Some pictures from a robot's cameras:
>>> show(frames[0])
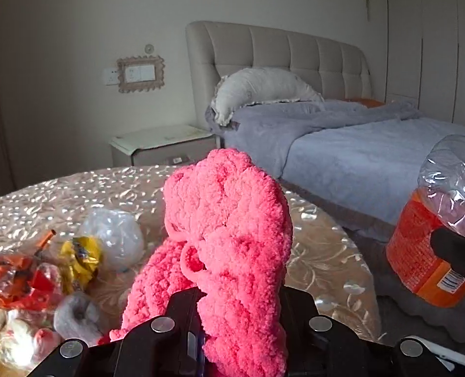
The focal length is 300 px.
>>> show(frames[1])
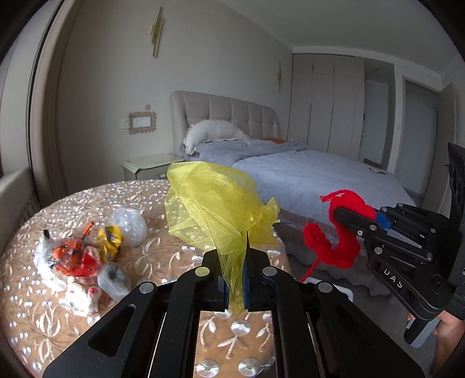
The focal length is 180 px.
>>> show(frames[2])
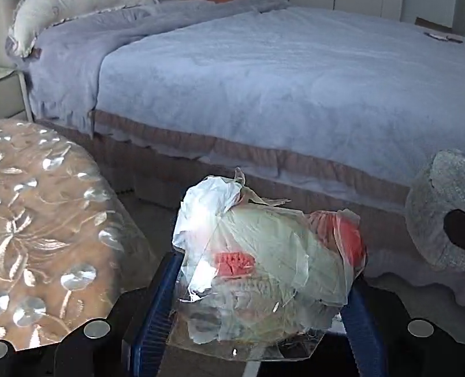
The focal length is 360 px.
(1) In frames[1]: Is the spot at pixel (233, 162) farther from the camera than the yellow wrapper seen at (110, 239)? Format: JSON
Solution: {"estimate": true}
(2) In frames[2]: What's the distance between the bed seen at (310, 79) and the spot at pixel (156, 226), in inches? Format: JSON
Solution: {"estimate_in": 25.5}
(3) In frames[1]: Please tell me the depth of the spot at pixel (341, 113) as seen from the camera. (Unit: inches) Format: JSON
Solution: {"estimate_in": 103.2}
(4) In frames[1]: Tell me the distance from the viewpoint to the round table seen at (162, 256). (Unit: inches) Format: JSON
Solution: {"estimate_in": 12.0}
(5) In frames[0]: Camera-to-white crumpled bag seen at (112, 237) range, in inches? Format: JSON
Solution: {"estimate_in": 13.9}
